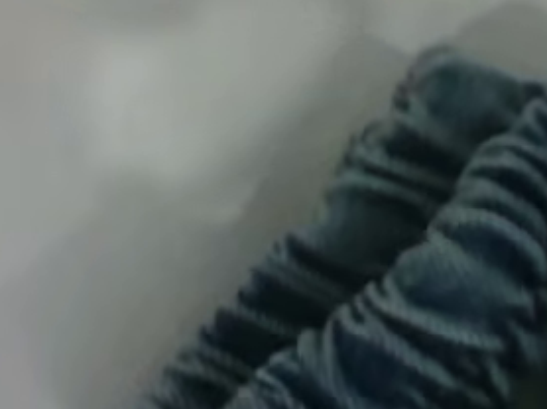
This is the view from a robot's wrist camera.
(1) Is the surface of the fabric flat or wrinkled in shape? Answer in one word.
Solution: Wrinkled
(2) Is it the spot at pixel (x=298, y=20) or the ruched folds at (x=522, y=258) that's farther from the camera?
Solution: the spot at pixel (x=298, y=20)
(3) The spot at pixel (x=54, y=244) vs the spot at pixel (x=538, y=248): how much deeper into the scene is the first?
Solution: approximately 2.5 cm
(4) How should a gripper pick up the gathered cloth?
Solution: Pinch a fold and lift gently
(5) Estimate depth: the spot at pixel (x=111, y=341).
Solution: approximately 18.7 cm
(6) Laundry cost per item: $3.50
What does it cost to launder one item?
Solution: $3.50 per item
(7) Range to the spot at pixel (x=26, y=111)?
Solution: approximately 18.1 cm
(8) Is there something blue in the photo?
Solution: Yes, the gathered fabric
